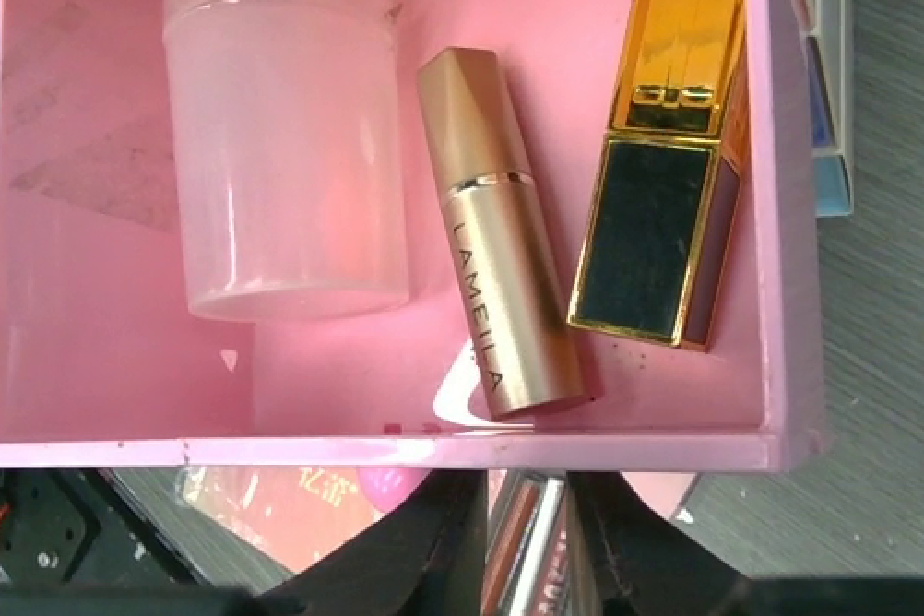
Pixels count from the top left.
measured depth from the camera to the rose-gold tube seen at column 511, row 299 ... 0.152 m
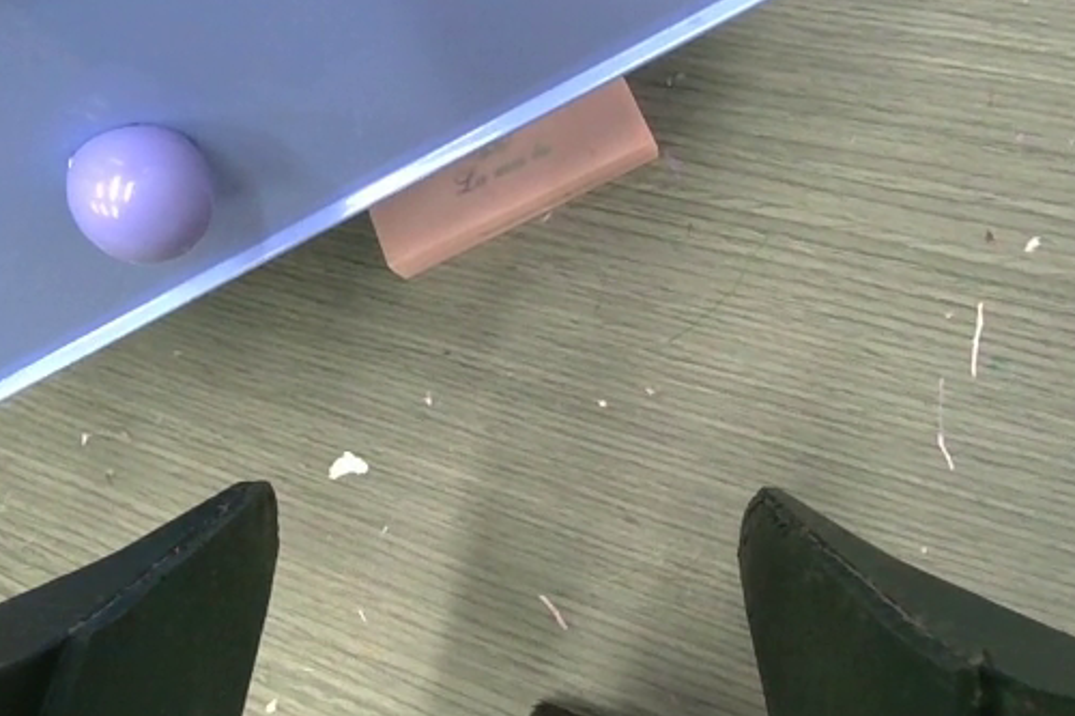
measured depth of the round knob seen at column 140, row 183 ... 0.120 m
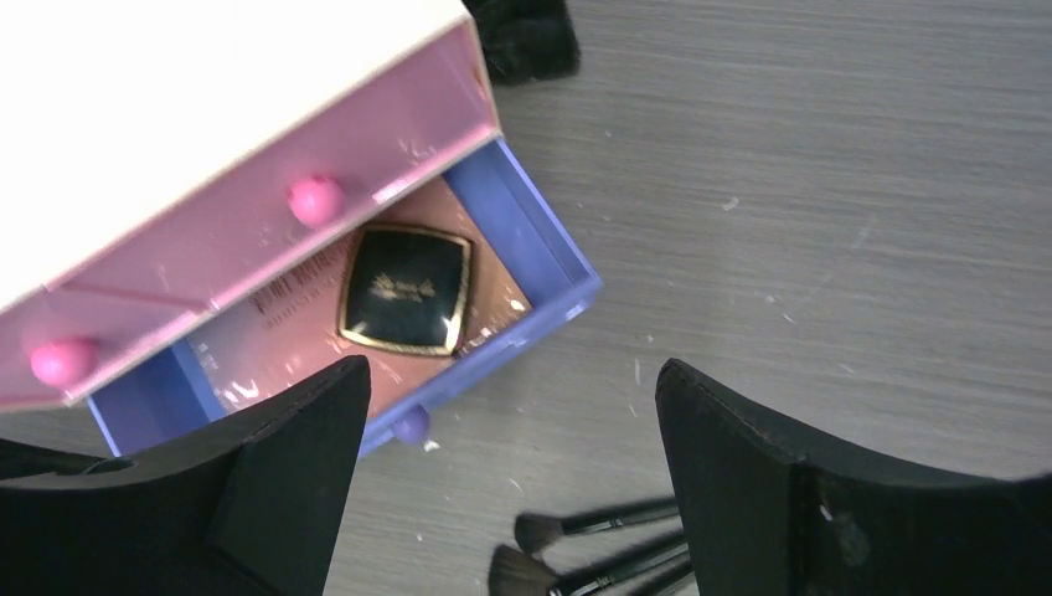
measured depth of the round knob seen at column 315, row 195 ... 0.190 m
